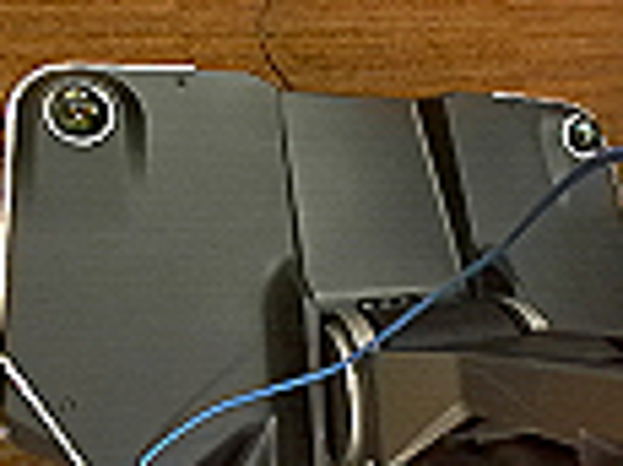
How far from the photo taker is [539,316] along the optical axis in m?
0.393

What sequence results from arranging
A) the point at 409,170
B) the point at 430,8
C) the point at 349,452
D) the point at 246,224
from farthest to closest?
the point at 430,8 → the point at 409,170 → the point at 246,224 → the point at 349,452

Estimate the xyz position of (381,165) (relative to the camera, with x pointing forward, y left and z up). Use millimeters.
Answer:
(533, -78, 74)

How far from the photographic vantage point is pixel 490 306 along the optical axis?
0.391 metres

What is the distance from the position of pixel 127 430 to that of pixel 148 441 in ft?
0.058

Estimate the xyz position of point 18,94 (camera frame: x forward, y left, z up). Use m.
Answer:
(0.417, 0.236, 0.112)

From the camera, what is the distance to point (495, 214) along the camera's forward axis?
20.45 inches

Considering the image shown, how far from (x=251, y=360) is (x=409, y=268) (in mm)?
188

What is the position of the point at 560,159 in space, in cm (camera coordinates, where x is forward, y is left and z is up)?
(56.6, -29.7, 8.7)

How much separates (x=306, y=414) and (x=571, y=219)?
382 millimetres

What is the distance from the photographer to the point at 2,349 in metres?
0.369

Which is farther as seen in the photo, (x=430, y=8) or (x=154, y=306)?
(x=430, y=8)

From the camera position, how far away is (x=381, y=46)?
79.9 centimetres

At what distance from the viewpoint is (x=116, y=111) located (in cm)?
42.7

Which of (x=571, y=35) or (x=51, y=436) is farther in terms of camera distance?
(x=571, y=35)

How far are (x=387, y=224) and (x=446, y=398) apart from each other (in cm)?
25.6

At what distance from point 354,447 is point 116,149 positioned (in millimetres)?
304

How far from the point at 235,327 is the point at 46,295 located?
0.143 m

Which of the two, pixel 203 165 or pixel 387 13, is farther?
pixel 387 13

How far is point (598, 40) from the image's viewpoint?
2.975 feet

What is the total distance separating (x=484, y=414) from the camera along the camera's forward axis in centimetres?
24.8

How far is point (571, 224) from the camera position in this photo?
548 millimetres

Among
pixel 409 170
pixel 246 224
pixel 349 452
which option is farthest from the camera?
pixel 409 170
